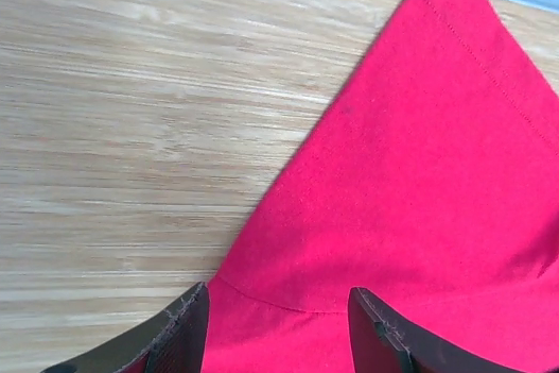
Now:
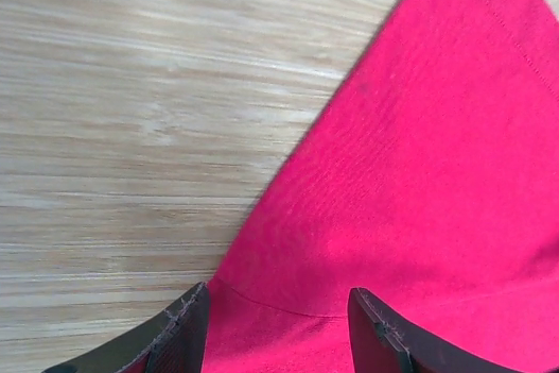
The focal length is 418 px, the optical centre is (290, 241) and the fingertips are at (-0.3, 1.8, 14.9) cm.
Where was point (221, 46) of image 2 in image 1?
[223, 76]
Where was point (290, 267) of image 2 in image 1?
[283, 268]
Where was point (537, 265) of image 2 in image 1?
[513, 269]
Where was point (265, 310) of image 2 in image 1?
[261, 306]
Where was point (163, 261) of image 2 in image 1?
[170, 262]
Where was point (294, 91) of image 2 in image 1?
[286, 114]
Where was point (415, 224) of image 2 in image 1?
[397, 231]
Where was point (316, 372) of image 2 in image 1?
[308, 364]
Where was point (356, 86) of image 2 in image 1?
[341, 109]
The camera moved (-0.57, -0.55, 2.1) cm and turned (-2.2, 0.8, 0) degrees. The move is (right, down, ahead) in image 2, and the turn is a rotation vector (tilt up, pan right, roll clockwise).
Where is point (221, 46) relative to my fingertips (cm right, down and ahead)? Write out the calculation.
In image 1: (223, 76)
Lens distortion: small
Without the rotation = (223, 76) rotated by (2.2, -0.8, 0) degrees = (216, 57)
Parallax in y = 57 - 46 = 11 px
Pixels from centre = 57 - 241 = -184 px
Depth = (focal length × move down - pixels from centre × move ahead) / parallax = (418 × (-0.55) - (-184) × 2.1) / 11 = (-229.9 - (-386.4)) / 11 = 156.5 / 11 = 14.2 cm
Right of the camera = (x - centre x) × depth / focal length = (221 - 290) × 14.2 / 418 = -2.3 cm
Down from the camera = (y - centre y) × depth / focal length = (46 - 241) × 14.2 / 418 = -6.6 cm
Offset = (right, down, depth) - fingertips = (-2.3, -6.6, 14.2) - (-0.3, 1.8, 14.9) = (-2.0, -8.4, -0.7) cm
Is that point where the fingertips would close? no
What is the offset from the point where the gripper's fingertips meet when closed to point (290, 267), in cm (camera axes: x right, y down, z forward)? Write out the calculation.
In image 1: (283, 268)
Lens distortion: small
Without the rotation = (283, 268) rotated by (2.2, -0.8, 0) degrees = (277, 252)
Parallax in y = 252 - 267 = -15 px
Pixels from centre = 252 - 241 = 11 px
Depth = (focal length × move down - pixels from centre × move ahead) / parallax = (418 × (-0.55) - 11 × 2.1) / (-15) = (-229.9 - 23.1) / (-15) = -253 / (-15) = 16.9 cm
Right of the camera = (x - centre x) × depth / focal length = (290 - 290) × 16.9 / 418 = 0.0 cm
Down from the camera = (y - centre y) × depth / focal length = (267 - 241) × 16.9 / 418 = 1.1 cm
Offset = (right, down, depth) - fingertips = (0.0, 1.1, 16.9) - (-0.3, 1.8, 14.9) = (0.3, -0.7, 2.0) cm
Is that point where the fingertips would close? no
